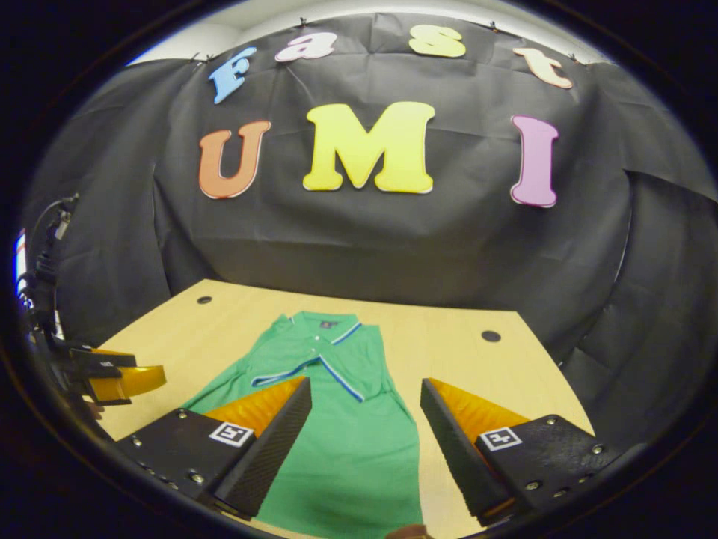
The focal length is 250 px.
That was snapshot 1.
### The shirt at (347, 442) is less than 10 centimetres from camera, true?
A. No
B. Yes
A.

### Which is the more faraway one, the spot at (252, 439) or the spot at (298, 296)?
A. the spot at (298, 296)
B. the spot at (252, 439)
A.

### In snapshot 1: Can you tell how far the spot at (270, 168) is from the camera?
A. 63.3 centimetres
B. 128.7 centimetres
A.

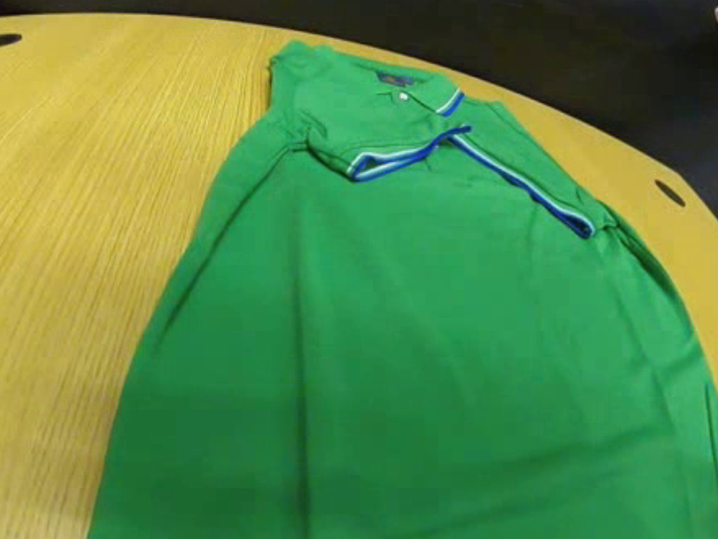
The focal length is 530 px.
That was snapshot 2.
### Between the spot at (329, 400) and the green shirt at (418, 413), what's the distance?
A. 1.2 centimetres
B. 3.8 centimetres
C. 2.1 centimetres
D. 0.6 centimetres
B.

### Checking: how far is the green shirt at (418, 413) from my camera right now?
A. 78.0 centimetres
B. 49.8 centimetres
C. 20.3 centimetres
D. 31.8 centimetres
C.

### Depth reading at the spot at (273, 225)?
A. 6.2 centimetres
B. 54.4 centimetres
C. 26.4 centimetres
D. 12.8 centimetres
C.

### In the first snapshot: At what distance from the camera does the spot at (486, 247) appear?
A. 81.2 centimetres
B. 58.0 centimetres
B.

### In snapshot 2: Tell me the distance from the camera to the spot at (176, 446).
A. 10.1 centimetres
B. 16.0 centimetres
B.

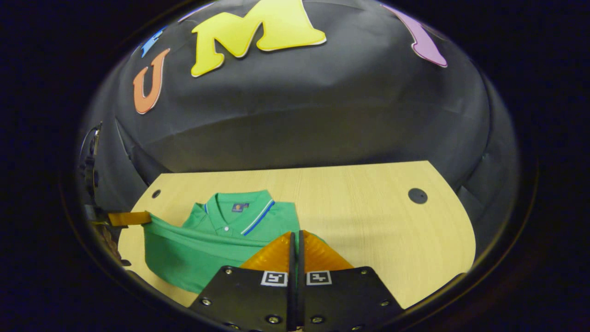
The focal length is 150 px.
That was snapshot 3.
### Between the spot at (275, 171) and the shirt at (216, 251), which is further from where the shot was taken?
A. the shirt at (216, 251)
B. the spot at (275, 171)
B.

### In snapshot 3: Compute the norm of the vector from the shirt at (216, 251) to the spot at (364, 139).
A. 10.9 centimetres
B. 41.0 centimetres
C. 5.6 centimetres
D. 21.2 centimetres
B.

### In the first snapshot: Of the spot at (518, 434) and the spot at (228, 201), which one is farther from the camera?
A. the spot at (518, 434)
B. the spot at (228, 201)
B.

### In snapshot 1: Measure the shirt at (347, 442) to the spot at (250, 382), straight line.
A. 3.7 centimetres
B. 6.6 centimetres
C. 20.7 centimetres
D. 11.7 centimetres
C.

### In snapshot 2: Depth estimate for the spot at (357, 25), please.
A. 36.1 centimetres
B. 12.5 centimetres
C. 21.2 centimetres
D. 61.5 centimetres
D.

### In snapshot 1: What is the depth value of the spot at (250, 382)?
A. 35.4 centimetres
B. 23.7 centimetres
A.

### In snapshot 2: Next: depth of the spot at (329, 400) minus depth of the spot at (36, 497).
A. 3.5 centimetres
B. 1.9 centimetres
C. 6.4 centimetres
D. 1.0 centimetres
C.

